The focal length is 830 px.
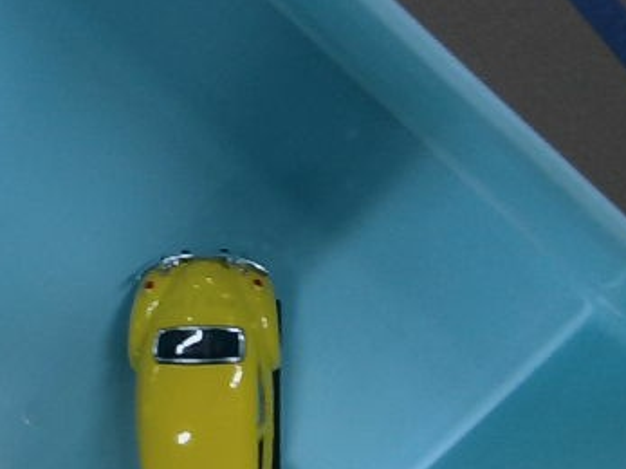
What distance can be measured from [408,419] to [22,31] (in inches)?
6.81

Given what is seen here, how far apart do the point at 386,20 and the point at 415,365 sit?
0.142 m

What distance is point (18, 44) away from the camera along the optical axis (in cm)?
25.2

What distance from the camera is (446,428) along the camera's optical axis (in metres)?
0.273

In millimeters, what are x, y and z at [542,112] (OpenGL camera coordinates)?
(68, 36, -262)

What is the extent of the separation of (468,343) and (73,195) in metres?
0.134

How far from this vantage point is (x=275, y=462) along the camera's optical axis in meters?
0.253

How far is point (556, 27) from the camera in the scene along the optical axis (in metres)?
0.257

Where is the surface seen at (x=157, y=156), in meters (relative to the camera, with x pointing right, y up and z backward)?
(-0.049, 0.025, -0.259)

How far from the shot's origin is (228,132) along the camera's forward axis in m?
0.258

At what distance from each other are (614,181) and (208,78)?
5.00 inches

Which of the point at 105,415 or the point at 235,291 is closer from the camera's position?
the point at 235,291

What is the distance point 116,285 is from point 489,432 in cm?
12.7

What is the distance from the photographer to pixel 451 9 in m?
0.256

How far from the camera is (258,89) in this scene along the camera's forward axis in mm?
256

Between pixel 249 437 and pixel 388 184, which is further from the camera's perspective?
pixel 388 184

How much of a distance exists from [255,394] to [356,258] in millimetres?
56

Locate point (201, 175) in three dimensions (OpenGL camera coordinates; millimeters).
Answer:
(-35, 18, -260)

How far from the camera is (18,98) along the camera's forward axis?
0.255 meters

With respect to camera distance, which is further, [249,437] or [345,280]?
[345,280]

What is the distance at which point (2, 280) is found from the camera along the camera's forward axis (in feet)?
0.871
